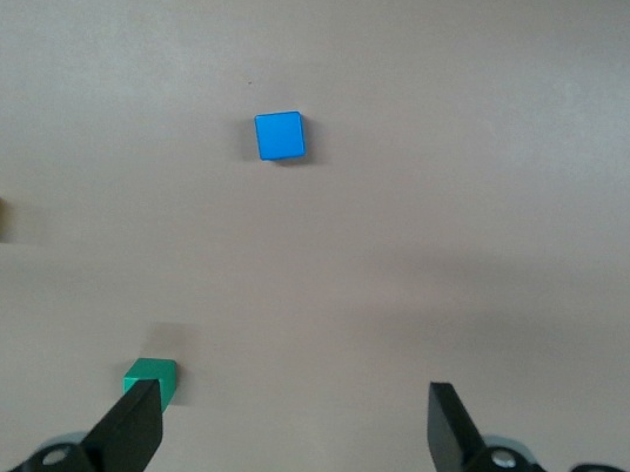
Camera-to-spot at pixel (590, 403) range? Answer in cm. Reply in plain English. From the lens, the spot at pixel (590, 403) is about 62.6 cm away.
Camera-to-spot at pixel (381, 62) range? Answer in cm. Reply in plain English. From the lens, the spot at pixel (381, 62) is about 53.1 cm away.
Camera-to-spot at pixel (564, 216) range? Answer in cm. Reply in plain English. From the lens, the spot at pixel (564, 216) is about 57.1 cm away.
Camera-to-spot at pixel (467, 79) range? Answer in cm. Reply in plain English. From the lens, the spot at pixel (467, 79) is about 53.5 cm away.
